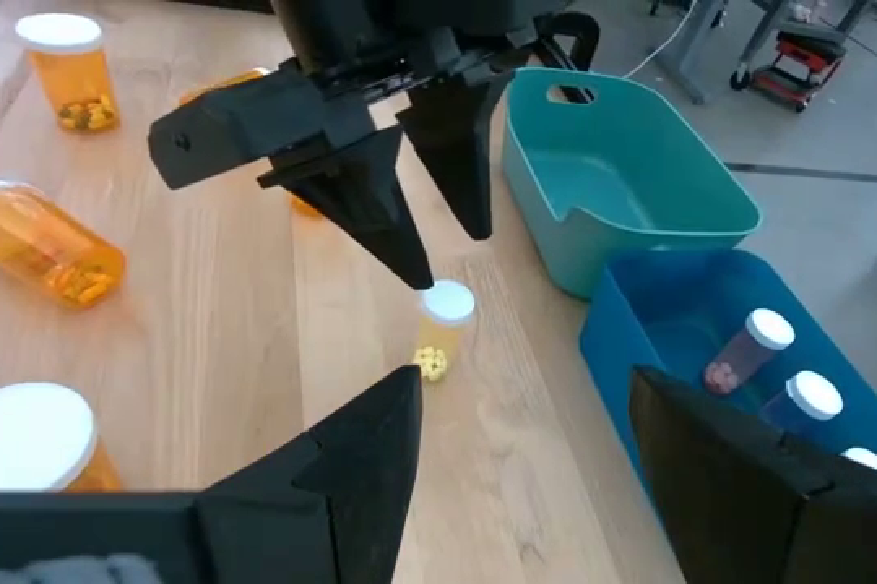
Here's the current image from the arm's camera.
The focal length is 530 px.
Operator: What is the current distance between the fingertips and the teal bin near [624, 185]?
Robot: 41 cm
Operator: Forward distance along the tool axis, fingertips to the bottle near [10, 226]?
Robot: 16 cm
Operator: Tell me the along-axis distance from the gripper's tips to the blue bin near [674, 297].
Robot: 24 cm
